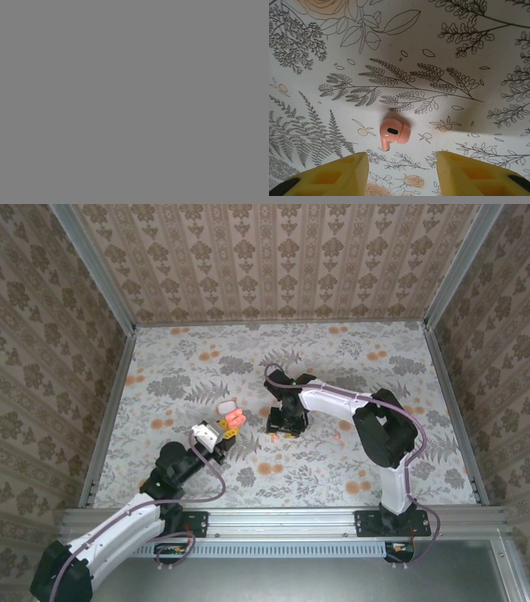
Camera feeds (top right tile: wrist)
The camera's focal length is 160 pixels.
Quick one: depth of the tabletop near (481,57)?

7.8 cm

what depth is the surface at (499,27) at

7.0 cm

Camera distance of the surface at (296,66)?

11.2 cm

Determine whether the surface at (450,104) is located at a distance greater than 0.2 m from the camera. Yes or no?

no

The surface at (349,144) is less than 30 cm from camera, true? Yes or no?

yes

